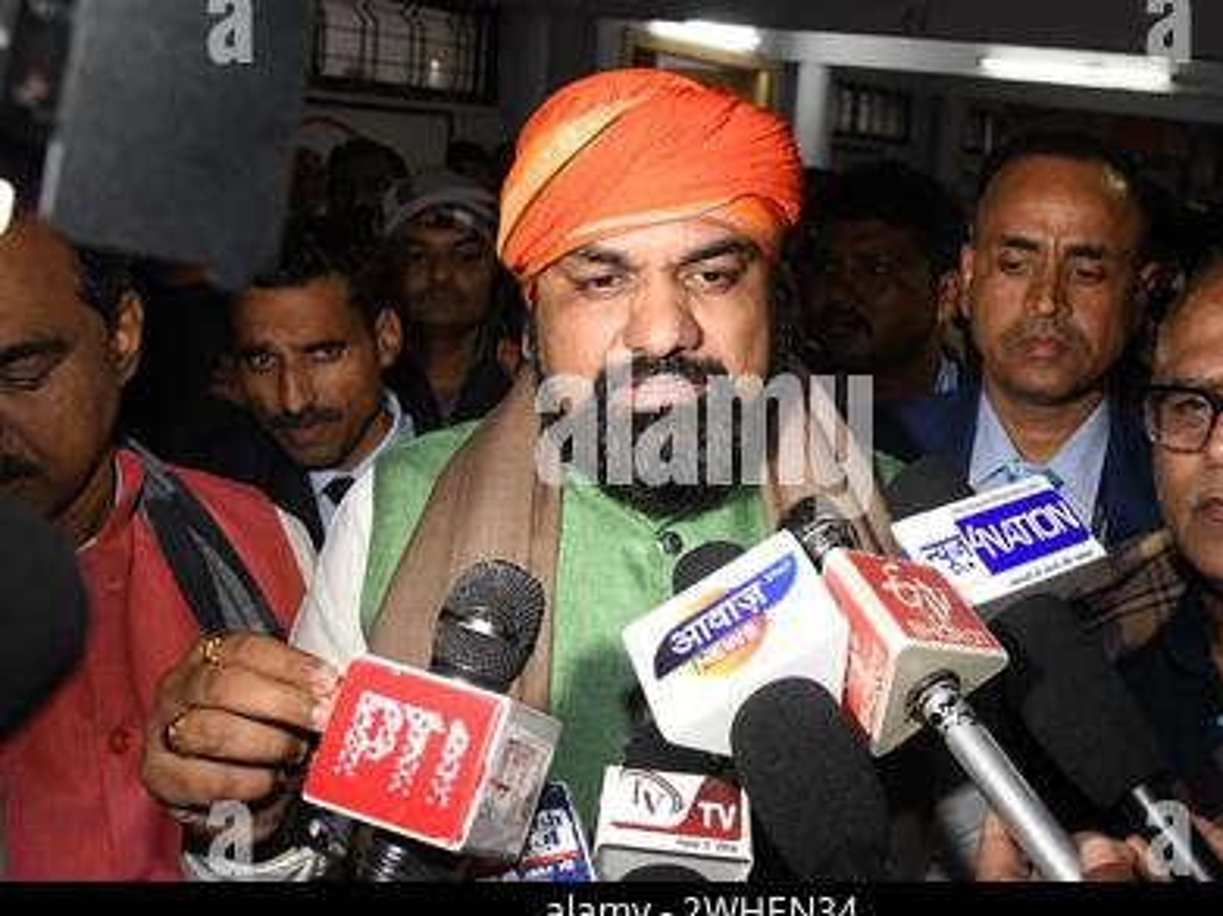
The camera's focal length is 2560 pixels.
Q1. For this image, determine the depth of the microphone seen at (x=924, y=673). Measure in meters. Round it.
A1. ~1.2 m

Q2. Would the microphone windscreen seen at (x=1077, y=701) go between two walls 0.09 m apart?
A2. Yes

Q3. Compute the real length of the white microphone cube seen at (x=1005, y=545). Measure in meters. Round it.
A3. ~0.1 m

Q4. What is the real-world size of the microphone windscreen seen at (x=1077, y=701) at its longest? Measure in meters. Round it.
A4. ~0.1 m

